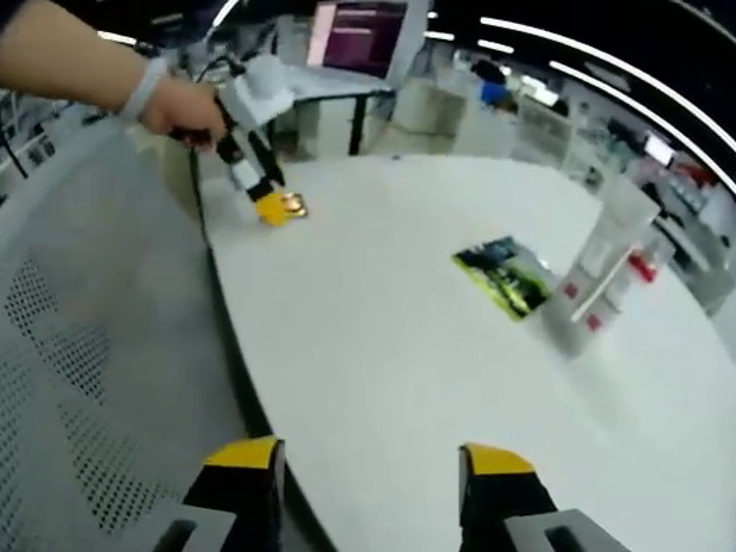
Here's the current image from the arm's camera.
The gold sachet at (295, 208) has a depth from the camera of 37.8 centimeters.
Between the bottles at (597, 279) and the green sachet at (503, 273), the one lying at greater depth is the green sachet.
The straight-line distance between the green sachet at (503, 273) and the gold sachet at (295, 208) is 27.9 centimeters.
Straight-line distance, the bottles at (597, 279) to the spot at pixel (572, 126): 169.1 centimeters.
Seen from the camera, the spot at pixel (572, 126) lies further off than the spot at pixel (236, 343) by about 105.4 centimeters.
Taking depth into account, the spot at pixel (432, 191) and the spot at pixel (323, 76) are 42.8 centimeters apart.
